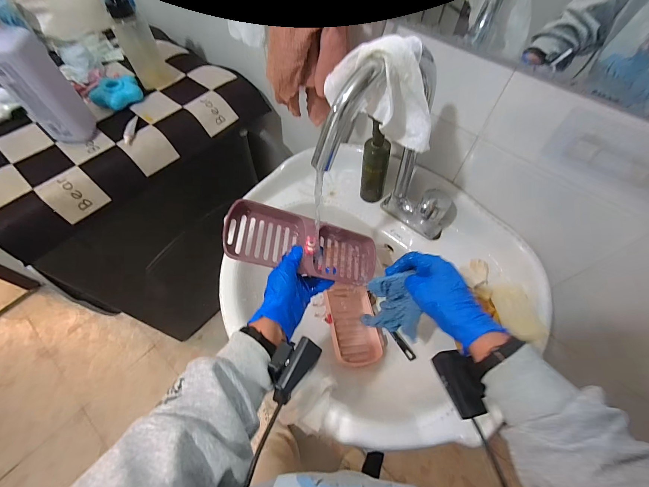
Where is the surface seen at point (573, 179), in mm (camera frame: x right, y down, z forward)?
(353, -90, 412)

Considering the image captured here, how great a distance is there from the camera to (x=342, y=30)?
0.40m

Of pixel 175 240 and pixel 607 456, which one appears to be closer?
pixel 607 456

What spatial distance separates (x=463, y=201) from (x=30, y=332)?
1646mm

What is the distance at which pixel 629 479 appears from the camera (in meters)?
0.21

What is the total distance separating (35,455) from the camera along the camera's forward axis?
3.186 feet

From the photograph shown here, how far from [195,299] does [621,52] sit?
49.65 inches

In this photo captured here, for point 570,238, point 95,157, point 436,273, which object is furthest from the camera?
point 95,157

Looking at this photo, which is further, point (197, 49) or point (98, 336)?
point (98, 336)

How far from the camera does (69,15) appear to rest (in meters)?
0.72

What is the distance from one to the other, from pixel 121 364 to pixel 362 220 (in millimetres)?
1155

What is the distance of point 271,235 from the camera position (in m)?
0.46

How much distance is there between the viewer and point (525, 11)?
1.340 ft

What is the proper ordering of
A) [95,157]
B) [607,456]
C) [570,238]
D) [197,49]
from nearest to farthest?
[607,456] < [570,238] < [95,157] < [197,49]

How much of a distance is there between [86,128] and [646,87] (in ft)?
3.58

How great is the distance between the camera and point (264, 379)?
1.030 ft

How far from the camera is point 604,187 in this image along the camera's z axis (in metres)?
0.39

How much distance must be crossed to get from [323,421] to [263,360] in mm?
172

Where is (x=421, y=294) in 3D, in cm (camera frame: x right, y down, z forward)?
(11.7, 6.2, 35.2)

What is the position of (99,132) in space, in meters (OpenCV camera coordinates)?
(-0.464, -0.230, 0.601)

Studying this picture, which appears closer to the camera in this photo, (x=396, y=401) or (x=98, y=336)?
(x=396, y=401)

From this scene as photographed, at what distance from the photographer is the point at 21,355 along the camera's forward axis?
113.7cm

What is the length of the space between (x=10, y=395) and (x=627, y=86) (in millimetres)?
2005
